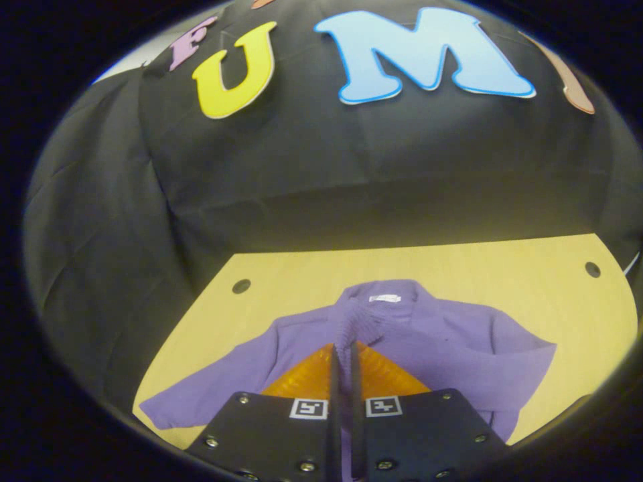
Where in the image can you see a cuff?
(161, 412)

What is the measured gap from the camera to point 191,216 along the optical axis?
27.16 inches

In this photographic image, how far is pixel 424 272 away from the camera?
0.388 meters

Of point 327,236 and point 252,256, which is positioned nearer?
point 327,236

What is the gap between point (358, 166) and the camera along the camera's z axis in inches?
15.50

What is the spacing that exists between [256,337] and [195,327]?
7.59 inches

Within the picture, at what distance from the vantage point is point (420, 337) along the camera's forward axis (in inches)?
9.69

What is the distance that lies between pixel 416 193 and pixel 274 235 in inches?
15.41

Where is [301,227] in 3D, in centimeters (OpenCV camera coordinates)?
(-5.2, -3.9, 54.2)

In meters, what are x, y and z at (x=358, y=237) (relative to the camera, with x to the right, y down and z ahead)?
(0.087, -0.010, 0.501)

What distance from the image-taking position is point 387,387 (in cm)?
7.7

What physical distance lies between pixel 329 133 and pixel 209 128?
1.191ft

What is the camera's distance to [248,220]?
0.598 metres

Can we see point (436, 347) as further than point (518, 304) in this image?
No

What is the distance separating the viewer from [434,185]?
1.175 feet

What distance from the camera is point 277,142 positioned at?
1.405 feet

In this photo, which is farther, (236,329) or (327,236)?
(327,236)

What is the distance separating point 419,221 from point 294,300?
0.323m
